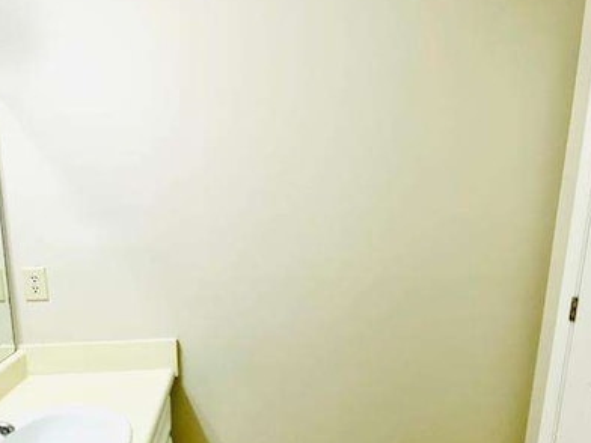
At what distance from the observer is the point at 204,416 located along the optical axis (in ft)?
4.79

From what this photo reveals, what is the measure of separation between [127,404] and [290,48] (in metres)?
1.28

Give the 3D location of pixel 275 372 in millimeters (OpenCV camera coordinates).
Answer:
(-82, 597, 1485)

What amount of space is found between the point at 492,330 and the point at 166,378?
1289 mm

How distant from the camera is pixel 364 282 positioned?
1516 millimetres

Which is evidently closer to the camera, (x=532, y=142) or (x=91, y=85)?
(x=91, y=85)

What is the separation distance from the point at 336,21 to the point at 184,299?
110cm

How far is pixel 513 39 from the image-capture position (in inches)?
60.0

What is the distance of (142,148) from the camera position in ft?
4.49

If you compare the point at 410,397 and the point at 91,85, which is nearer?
the point at 91,85

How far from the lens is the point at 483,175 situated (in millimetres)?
1550

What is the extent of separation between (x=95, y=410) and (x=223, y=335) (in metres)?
0.49

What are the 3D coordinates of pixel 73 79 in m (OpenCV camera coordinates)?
(-0.73, -0.46, 1.32)

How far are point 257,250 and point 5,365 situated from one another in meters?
0.93

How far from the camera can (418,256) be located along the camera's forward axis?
1.54 meters

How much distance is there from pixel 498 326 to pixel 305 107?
3.77 feet

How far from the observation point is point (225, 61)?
1393 mm

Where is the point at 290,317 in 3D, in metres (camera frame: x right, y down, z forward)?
(-0.02, 0.37, 1.48)

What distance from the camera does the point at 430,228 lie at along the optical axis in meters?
1.54

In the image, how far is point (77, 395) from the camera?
3.97ft

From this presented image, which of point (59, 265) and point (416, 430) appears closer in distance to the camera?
point (59, 265)
